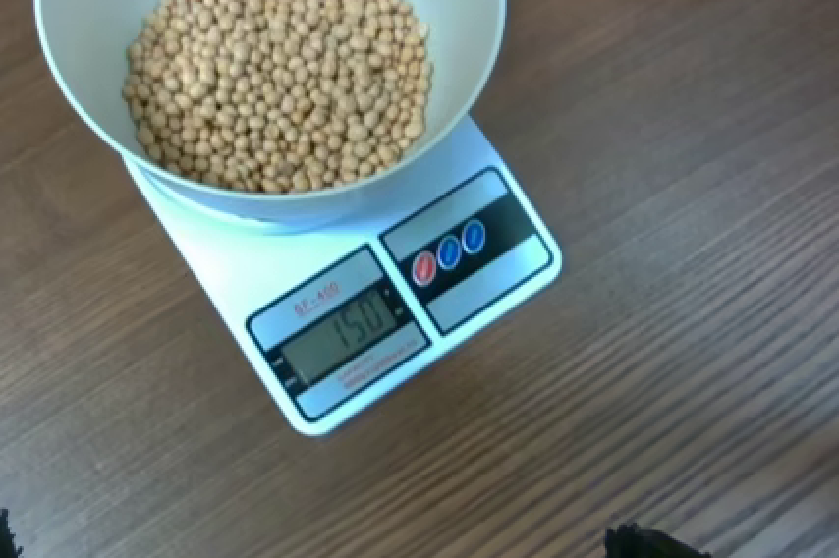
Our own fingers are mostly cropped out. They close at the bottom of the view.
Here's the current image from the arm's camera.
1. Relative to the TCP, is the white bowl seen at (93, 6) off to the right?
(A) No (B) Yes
A
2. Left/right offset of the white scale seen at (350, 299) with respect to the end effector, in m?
right by 0.011 m
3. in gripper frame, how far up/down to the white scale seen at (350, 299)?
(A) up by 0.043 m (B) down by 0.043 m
B
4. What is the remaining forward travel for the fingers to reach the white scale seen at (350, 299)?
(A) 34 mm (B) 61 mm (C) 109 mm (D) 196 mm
D
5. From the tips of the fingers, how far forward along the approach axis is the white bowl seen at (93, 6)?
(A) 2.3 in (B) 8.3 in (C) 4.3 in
B
